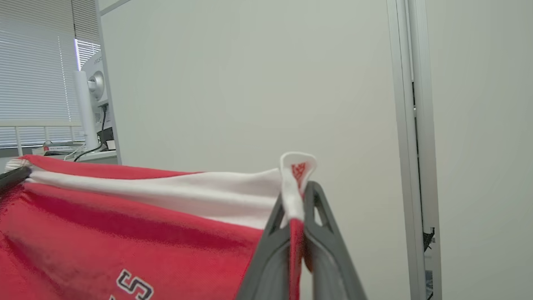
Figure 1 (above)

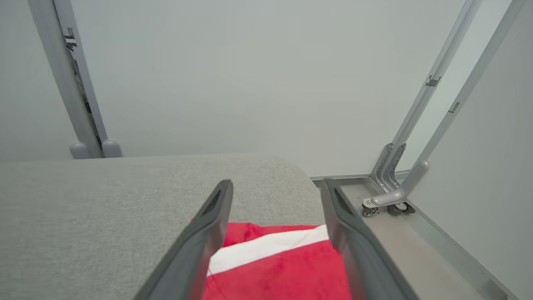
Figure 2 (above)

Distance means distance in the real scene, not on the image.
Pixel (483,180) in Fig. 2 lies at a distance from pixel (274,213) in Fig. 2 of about 0.452 meters.
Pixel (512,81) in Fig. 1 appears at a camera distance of 0.470 meters.
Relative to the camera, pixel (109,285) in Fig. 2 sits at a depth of 0.196 meters.
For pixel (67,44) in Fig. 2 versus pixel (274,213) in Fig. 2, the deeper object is pixel (67,44) in Fig. 2.
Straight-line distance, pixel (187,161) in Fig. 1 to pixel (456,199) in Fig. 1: 0.734 meters.
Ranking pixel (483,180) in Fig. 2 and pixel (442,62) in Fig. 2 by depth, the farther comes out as pixel (442,62) in Fig. 2.
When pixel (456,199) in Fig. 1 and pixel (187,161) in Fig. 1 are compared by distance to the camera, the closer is pixel (456,199) in Fig. 1.
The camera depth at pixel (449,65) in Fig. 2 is 0.575 meters.
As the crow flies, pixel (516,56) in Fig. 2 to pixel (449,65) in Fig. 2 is 0.207 meters.
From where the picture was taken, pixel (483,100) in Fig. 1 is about 0.496 meters away.
